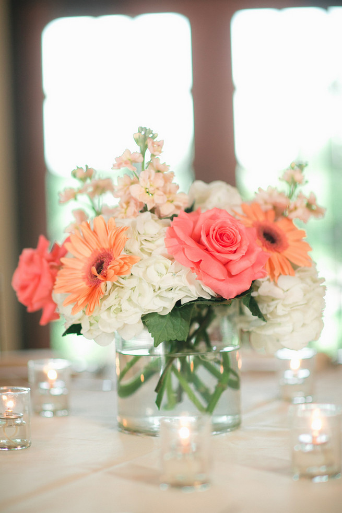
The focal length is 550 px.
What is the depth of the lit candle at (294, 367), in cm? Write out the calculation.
Opposite edges: (296, 357), (293, 373)
Real span: about 3.1 cm
Apparent span = sqrt((296 - 293)^2 + (373 - 357)^2) = 16 px
Distance from the camera = focal length * real span / apparent span = 550 * 3.1 / 16 = 106.6 cm
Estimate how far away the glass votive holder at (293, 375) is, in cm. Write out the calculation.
Opposite edges: (295, 350), (295, 403)
Real span: about 10.5 cm
Apparent span = 403 - 350 = 53 px
Distance from the camera = focal length * real span / apparent span = 550 * 10.5 / 53 = 109.0 cm
